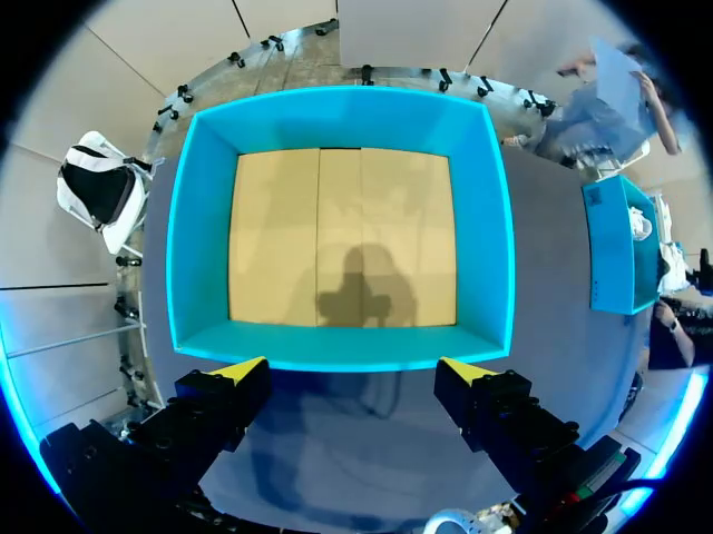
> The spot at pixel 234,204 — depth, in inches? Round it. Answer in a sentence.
Along the camera's viewing axis, the spot at pixel 234,204 is 13 in out.
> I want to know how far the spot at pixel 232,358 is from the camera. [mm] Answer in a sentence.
Along the camera's viewing axis, the spot at pixel 232,358 is 202 mm out.
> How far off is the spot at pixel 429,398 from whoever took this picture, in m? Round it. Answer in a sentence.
In camera coordinates, the spot at pixel 429,398 has a depth of 0.34 m.
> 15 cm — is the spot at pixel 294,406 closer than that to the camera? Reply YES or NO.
NO
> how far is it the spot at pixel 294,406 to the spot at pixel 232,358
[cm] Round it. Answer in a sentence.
The estimated distance from the spot at pixel 232,358 to the spot at pixel 294,406 is 20 cm.
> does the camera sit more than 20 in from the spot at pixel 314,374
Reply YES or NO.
NO
